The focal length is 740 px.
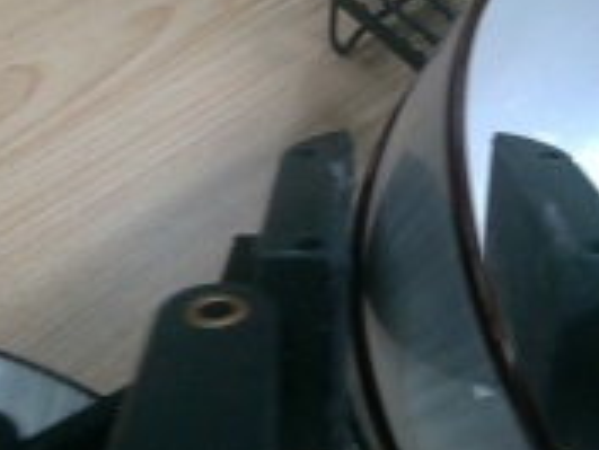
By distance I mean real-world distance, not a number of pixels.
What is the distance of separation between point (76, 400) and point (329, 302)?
6.7cm

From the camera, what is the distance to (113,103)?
0.221m

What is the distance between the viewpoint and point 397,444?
90 mm

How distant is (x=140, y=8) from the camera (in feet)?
0.796

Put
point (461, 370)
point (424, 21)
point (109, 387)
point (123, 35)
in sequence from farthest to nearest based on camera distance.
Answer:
point (424, 21) → point (123, 35) → point (109, 387) → point (461, 370)

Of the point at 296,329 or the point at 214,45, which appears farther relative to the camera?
the point at 214,45

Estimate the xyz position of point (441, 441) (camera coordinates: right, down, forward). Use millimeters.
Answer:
(16, 24, 81)

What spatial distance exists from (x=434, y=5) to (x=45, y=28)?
0.133 meters

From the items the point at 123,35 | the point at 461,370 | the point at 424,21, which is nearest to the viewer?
the point at 461,370

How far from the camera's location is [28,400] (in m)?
0.137

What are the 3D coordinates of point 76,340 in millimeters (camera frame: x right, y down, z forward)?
(-53, 28, 184)

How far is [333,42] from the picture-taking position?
0.826 feet

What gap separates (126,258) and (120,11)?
0.294 ft

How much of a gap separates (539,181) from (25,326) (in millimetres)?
138

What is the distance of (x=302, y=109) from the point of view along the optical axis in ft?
0.775

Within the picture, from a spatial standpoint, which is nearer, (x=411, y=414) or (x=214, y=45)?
(x=411, y=414)

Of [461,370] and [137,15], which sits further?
[137,15]

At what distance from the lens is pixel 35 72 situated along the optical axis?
0.723 ft

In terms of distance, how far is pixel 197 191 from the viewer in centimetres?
21.3

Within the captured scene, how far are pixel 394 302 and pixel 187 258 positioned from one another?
0.397 feet

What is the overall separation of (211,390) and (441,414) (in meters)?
0.029

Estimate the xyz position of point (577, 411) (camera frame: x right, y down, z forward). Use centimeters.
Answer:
(3.0, 2.0, 7.9)

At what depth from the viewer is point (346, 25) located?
0.847 ft
